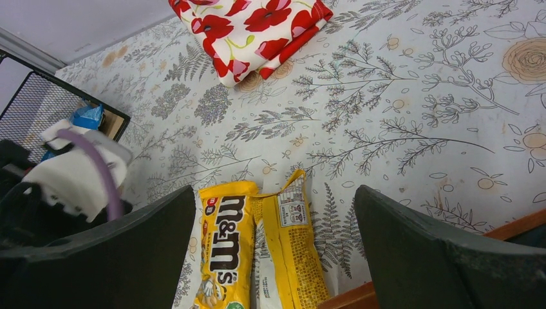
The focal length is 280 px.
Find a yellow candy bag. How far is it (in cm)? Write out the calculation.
Position in the image: (228, 223)
Endpoints: (202, 244), (253, 246)
Size in the image = √((253 - 202)² + (246 - 244)²) = 51 px
True size ≈ 4.6 cm
Depth = focal length × true size / size in the image = 280 × 4.6 / 51 = 25.3 cm
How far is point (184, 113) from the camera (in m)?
0.374
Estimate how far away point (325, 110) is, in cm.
27.1
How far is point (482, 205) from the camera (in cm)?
18.5
